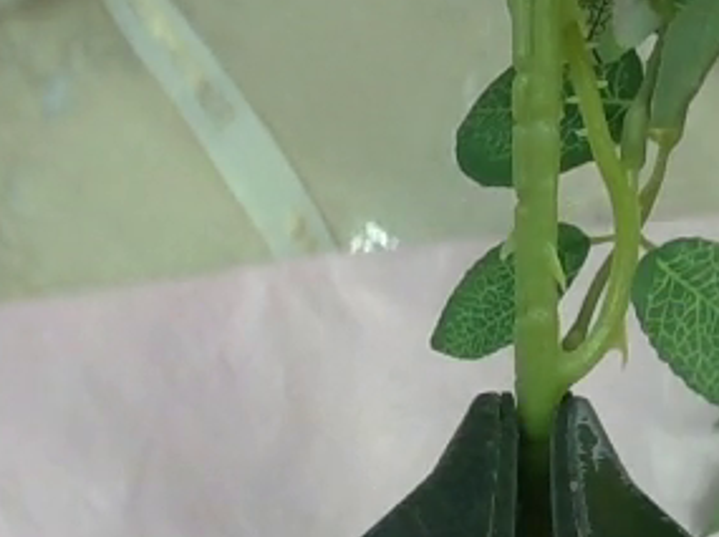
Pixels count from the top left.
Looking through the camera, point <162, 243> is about 410 mm away.
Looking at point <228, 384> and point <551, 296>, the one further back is point <228, 384>.
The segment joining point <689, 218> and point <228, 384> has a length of 185 mm.
